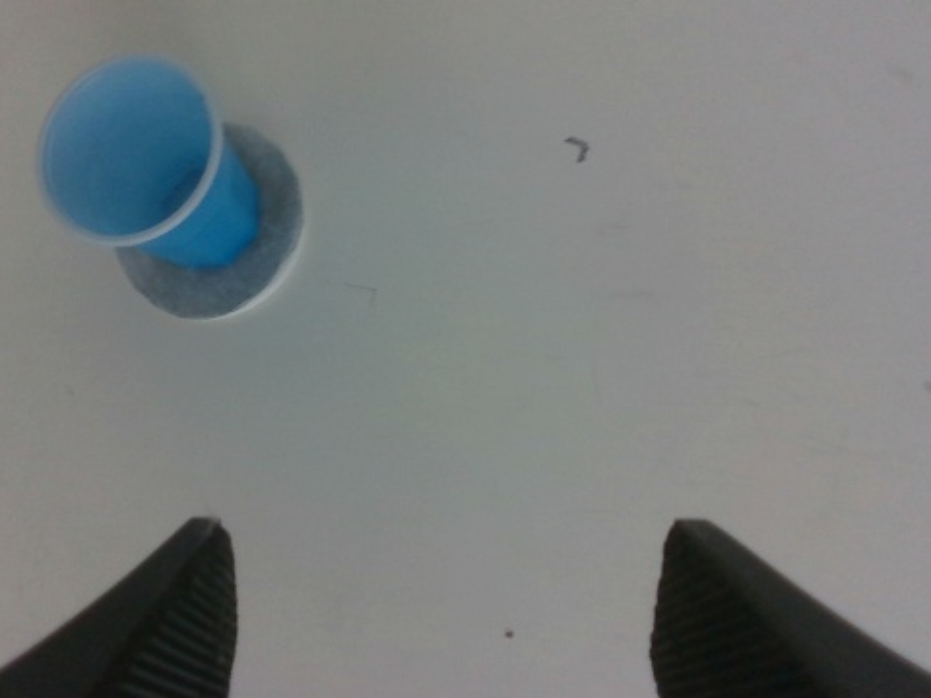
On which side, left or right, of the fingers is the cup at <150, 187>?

For the cup at <150, 187>, it's left.

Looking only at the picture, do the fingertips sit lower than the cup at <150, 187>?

Yep.

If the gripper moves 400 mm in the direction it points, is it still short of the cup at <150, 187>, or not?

nope

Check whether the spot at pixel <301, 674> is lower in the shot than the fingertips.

Yep.

